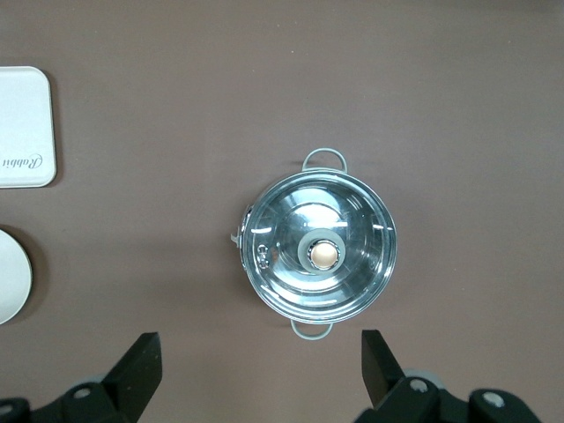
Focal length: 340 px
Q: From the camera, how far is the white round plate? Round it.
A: Approx. 26 in.
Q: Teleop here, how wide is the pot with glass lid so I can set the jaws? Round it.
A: Approx. 10 in.
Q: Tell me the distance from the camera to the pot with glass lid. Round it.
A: Approx. 19 in.
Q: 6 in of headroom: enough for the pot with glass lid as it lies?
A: No.
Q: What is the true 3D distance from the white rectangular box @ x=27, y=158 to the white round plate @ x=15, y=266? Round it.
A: Approx. 8 in.
